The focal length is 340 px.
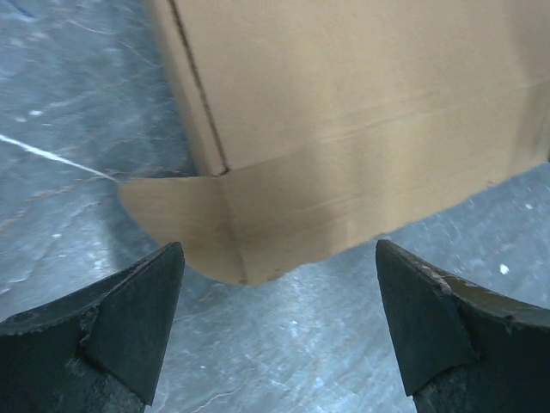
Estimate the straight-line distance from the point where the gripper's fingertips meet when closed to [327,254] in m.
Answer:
0.028

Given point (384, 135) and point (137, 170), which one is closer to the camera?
point (384, 135)

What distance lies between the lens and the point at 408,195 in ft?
0.554

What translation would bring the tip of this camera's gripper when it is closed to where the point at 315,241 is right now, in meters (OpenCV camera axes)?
(0.019, -0.003, 0.005)

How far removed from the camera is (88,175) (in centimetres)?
16.7

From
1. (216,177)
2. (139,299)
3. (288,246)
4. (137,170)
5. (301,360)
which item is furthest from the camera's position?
(301,360)

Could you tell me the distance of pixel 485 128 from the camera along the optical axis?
6.90 inches

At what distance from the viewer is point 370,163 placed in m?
0.151

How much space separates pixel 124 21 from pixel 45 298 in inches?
5.73

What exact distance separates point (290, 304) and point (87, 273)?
112mm

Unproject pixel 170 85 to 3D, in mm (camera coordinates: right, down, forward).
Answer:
(-58, -63, 176)

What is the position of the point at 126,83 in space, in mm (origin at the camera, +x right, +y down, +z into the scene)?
(-80, -64, 173)

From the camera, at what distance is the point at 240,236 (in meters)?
0.137

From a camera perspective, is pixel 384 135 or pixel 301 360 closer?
pixel 384 135

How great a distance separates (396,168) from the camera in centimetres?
15.9

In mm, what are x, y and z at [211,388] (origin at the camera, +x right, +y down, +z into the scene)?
(-38, 102, 186)

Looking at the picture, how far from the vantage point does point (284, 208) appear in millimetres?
141

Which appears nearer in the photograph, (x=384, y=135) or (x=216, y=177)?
(x=216, y=177)

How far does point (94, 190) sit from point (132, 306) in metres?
0.094

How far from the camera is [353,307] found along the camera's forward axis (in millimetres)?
214

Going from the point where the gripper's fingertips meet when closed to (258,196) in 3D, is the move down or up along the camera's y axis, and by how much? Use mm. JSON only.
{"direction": "up", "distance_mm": 23}

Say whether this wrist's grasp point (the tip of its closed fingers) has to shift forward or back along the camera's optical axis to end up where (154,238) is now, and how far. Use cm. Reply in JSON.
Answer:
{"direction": "forward", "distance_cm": 2.1}

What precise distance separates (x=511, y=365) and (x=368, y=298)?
6.30 inches

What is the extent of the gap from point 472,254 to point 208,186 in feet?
0.688

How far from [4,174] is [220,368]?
0.147m

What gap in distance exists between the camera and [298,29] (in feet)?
0.440

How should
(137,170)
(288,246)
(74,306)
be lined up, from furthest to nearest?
1. (137,170)
2. (288,246)
3. (74,306)
